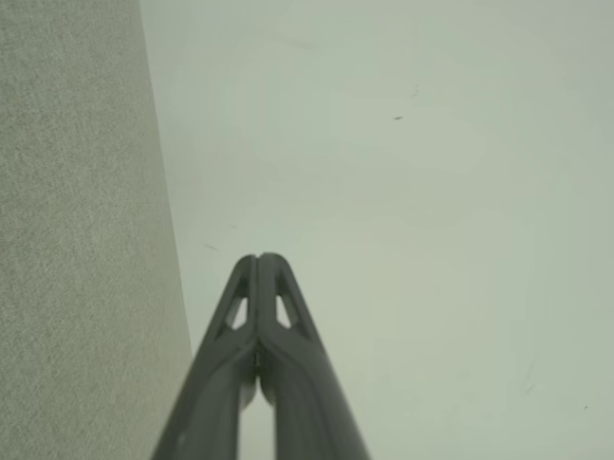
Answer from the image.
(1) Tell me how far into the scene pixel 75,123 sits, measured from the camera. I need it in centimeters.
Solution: I'd say 26.8 cm.
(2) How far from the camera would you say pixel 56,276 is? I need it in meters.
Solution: Estimated at 0.233 m.
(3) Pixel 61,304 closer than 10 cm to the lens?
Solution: no
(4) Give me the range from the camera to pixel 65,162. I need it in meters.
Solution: Its depth is about 0.252 m.
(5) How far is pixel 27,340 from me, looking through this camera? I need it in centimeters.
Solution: It's 20.2 cm away.
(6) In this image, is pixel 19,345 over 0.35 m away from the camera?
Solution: no
